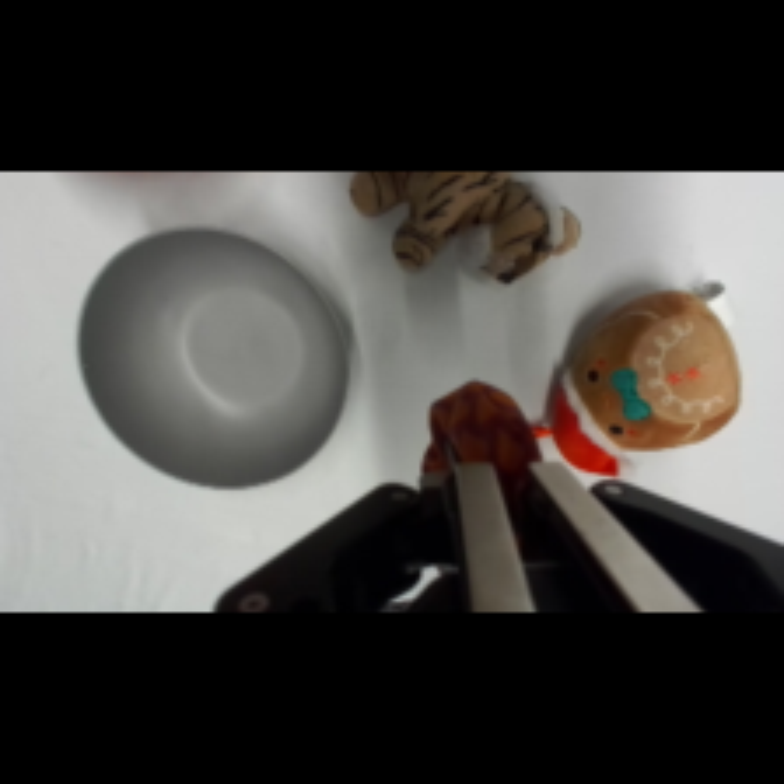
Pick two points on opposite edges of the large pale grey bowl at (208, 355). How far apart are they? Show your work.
True span ≈ 17.7 cm
Edge pixels: (115, 262), (311, 458)
Span in the image = √((311 − 115)² + (458 − 262)²) = 277 px
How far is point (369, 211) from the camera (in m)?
0.291
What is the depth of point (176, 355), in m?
0.330
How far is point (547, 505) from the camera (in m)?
0.102
